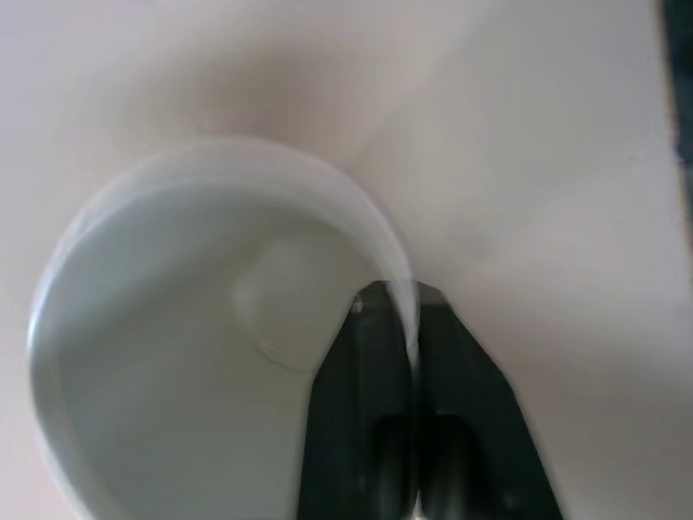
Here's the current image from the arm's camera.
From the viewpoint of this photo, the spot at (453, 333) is three inches away.
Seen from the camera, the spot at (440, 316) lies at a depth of three inches.
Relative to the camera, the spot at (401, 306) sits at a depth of three inches.
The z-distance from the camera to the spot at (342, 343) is three inches.
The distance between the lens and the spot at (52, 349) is three inches.
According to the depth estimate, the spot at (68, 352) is three inches from the camera.
